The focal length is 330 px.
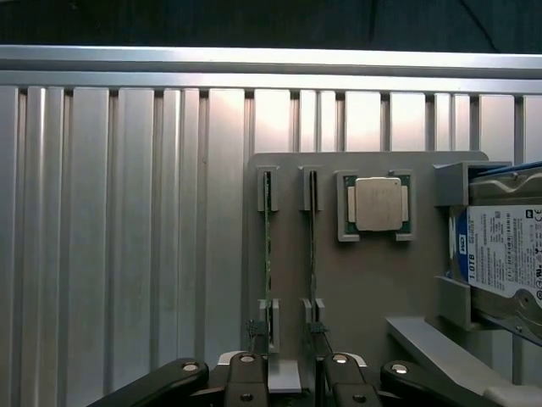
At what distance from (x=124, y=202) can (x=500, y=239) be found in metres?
0.29

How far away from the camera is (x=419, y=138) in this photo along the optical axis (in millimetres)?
292

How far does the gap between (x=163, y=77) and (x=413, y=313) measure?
29.8 centimetres

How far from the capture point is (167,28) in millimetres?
1132

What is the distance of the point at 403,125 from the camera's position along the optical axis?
0.29 metres

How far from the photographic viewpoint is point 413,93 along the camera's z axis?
0.29 metres

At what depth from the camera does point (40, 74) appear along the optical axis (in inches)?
11.40

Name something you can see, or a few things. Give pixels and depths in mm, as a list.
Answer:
- square silver CPU chip (377, 204): 269 mm
- hard drive (504, 246): 212 mm
- grey holder (364, 289): 282 mm
- ribbed metal table (127, 238): 288 mm

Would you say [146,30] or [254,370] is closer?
[254,370]

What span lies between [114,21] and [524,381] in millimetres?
1376

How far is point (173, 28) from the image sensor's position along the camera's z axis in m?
1.13

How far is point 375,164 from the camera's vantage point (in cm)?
28.4

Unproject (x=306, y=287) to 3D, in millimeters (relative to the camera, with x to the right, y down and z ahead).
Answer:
(30, 68, 281)

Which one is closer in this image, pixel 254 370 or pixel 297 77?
pixel 254 370

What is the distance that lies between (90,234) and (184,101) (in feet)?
0.47

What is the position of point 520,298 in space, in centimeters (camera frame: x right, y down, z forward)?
(15.2, 5.5, 20.0)

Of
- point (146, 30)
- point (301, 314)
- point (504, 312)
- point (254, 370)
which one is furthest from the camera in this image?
point (146, 30)

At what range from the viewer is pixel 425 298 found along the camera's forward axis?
0.28 meters
